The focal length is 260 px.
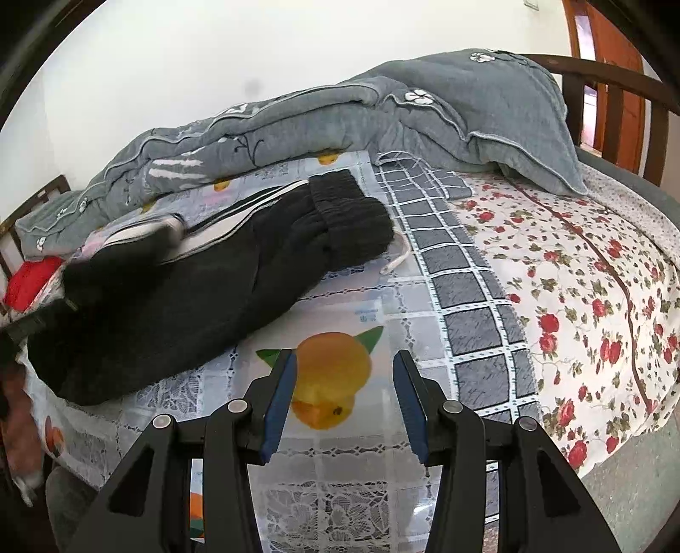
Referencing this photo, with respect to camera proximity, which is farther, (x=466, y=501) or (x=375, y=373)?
(x=375, y=373)

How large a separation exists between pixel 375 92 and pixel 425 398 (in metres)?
0.540

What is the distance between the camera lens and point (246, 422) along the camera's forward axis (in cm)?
7.1

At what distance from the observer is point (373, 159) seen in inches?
17.55

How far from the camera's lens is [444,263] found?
0.211m

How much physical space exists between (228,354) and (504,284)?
0.220m

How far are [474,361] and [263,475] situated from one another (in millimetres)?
151

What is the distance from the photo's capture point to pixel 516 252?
21.3 cm

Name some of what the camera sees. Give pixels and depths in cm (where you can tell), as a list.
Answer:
- pants [221, 290]: 20.9 cm
- grey quilt [382, 115]: 42.5 cm
- white cord [398, 259]
- bed [595, 297]
- red pillow [29, 280]
- fruit-print cover [340, 306]: 19.3 cm

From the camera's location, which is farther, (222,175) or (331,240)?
(222,175)

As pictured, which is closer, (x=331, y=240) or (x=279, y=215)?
(x=331, y=240)

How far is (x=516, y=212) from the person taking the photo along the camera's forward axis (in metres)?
0.280

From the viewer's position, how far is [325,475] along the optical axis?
0.405 feet

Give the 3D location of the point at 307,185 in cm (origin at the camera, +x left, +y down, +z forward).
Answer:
(4.0, -11.0, 25.9)

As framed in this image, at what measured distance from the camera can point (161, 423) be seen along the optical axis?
0.061 metres

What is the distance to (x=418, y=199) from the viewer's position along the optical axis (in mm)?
316

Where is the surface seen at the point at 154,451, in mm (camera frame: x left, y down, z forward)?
(55, 47, 50)

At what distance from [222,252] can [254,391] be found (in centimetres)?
20.8
